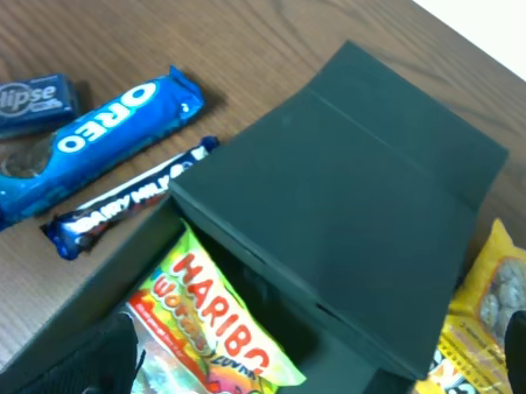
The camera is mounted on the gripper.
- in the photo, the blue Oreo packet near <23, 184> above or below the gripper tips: above
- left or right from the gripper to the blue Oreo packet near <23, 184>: left
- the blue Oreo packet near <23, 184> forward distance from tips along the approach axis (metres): 0.177
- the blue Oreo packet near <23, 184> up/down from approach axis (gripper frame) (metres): down by 0.027
